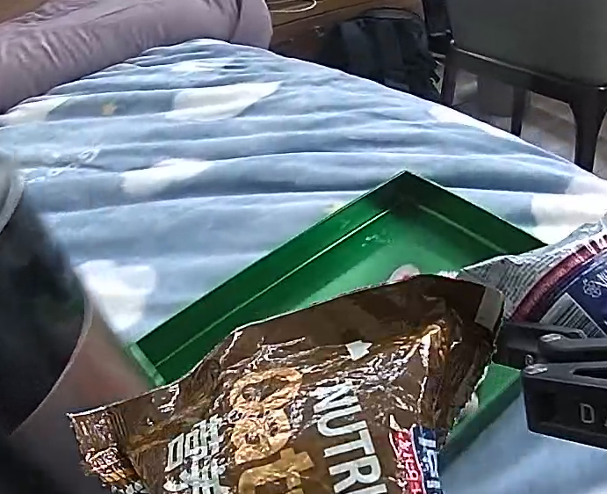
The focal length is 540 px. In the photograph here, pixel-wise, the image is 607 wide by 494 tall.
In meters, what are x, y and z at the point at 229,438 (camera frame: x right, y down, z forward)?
(-0.013, 0.032, 0.088)

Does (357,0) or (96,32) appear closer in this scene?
(96,32)

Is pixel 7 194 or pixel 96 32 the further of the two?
pixel 96 32

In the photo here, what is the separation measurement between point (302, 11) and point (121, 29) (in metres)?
0.716

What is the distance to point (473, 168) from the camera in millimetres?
538

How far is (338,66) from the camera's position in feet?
5.372

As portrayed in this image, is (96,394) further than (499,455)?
No

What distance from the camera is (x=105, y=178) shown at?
2.125ft

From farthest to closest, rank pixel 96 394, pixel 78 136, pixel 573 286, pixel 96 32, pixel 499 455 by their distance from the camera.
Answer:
pixel 96 32
pixel 78 136
pixel 499 455
pixel 96 394
pixel 573 286

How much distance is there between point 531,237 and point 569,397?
30.9cm

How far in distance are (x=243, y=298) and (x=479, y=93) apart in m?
1.605

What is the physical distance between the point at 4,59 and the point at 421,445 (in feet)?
4.117

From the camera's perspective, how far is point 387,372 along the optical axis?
0.306 ft

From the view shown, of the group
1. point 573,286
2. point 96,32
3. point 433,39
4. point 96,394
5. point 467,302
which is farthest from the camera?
point 433,39

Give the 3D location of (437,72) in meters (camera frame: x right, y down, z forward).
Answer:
(0.436, -0.594, 1.703)

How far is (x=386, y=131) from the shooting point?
24.64 inches

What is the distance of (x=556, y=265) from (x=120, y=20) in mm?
1185

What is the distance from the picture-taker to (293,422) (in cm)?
8.6

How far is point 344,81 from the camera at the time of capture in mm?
819

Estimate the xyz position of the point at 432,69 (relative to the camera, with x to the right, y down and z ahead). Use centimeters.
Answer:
(40.0, -57.8, 162.6)

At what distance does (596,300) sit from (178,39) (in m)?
1.193

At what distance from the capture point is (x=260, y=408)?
91 millimetres

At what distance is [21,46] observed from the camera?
3.451 ft
